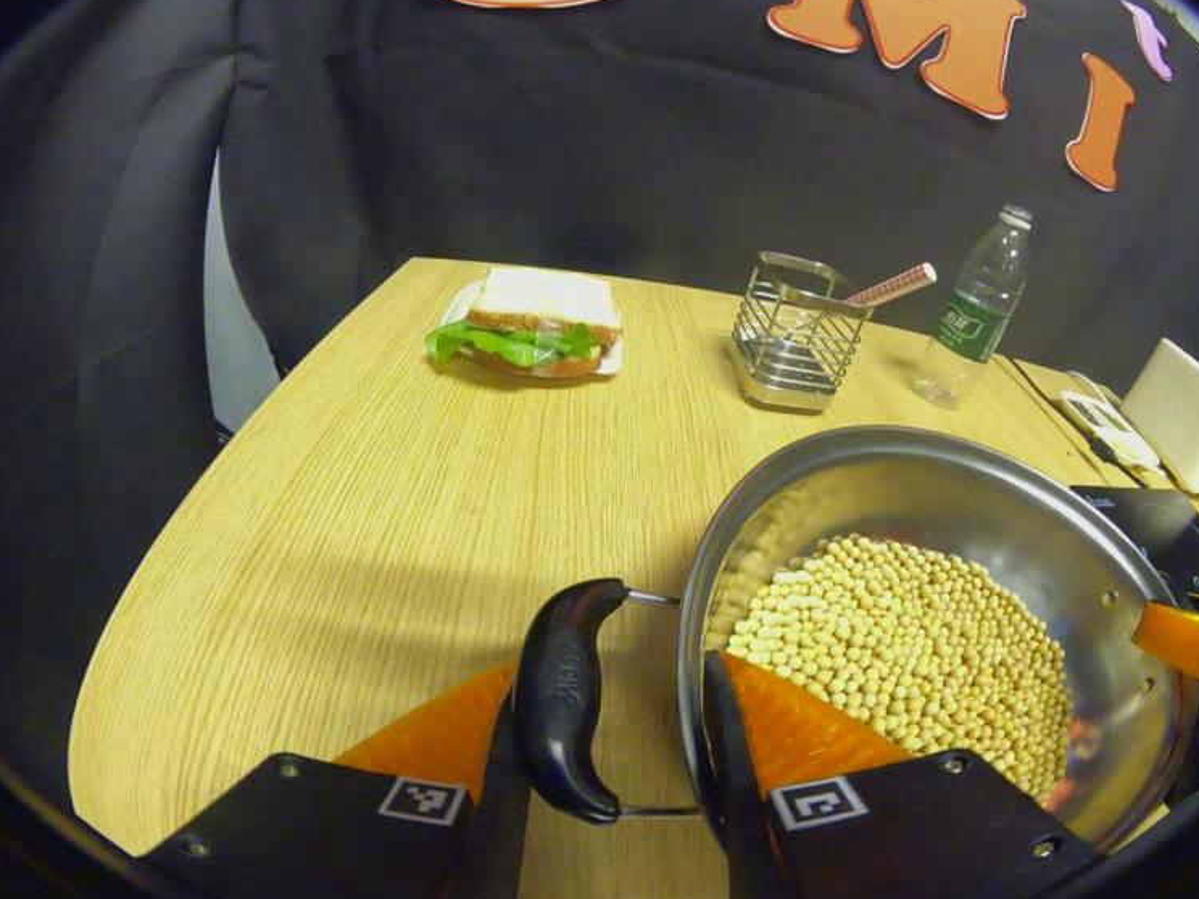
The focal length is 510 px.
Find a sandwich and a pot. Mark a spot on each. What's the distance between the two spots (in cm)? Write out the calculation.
Sandwich: at (540, 329), depth ≈ 33.9 cm
Pot: at (912, 485), depth ≈ 23.1 cm
Gap in the image plane ≈ 23.0 cm
Depth gap = 33.9 - 23.1 = 10.8 cm
Total distance = √(gap in the image plane² + depth gap²) = √(23.0² + 10.8²) = 25.4 cm
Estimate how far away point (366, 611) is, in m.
0.184
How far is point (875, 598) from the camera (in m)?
0.216
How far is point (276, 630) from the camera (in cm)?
16.2
